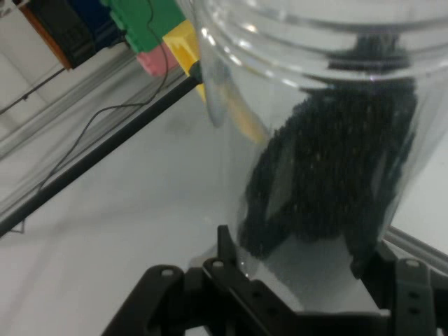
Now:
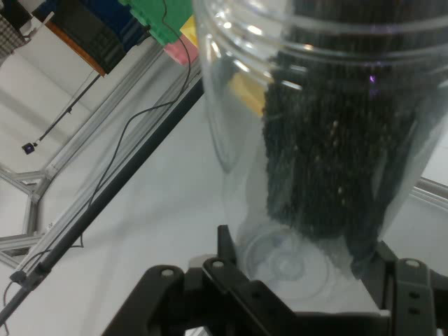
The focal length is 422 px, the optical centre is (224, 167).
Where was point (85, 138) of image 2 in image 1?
[36, 129]
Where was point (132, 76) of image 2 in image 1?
[98, 77]
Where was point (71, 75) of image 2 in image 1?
[34, 63]
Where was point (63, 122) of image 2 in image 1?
[15, 109]
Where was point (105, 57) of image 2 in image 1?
[74, 51]
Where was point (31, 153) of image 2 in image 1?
out of view
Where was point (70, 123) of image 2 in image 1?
[22, 112]
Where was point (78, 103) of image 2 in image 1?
[36, 92]
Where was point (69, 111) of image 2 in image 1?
[25, 99]
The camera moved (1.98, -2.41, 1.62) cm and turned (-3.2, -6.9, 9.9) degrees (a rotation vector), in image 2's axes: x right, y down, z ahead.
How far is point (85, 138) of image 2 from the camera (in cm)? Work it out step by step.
Match in image 1: (36, 129)
Lens distortion: small
Without the rotation = (36, 129) rotated by (3.2, 6.9, -9.9) degrees = (88, 135)
Parallax in x = 88 - 85 = 3 px, too small to triangulate
Depth by eye ≈ 293.9 cm
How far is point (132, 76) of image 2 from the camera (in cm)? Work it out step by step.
Match in image 1: (98, 77)
Lens distortion: small
Without the rotation = (98, 77) rotated by (3.2, 6.9, -9.9) degrees = (135, 74)
Parallax in x = 135 - 132 = 3 px, too small to triangulate
Depth by eye ≈ 306.8 cm
